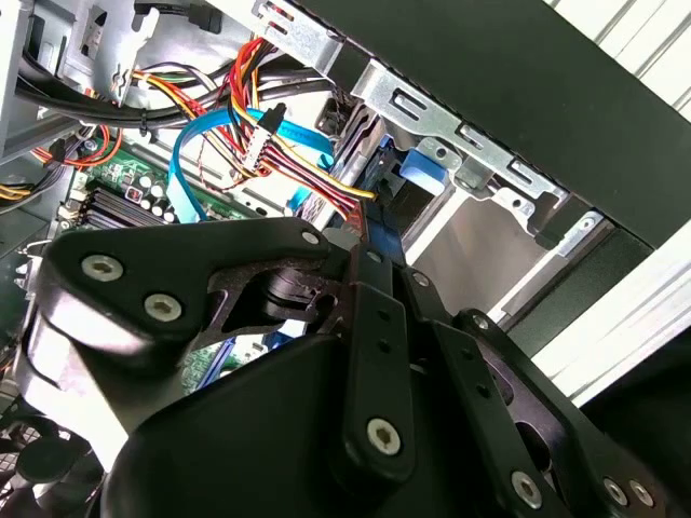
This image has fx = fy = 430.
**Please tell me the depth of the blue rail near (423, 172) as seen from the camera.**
14.9 cm.

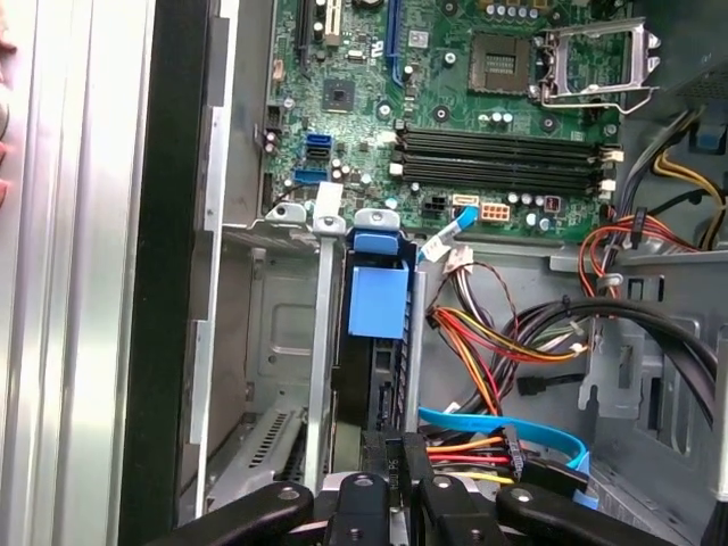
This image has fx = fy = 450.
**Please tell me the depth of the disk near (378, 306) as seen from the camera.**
16.9 cm.

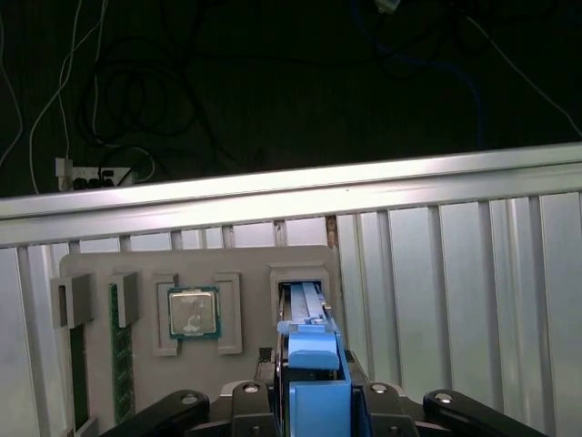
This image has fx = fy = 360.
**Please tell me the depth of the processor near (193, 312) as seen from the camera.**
25.9 cm.

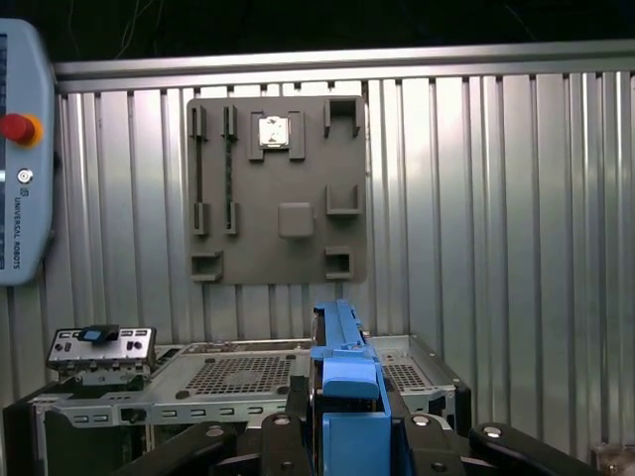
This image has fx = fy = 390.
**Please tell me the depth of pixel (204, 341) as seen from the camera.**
47.0 cm.

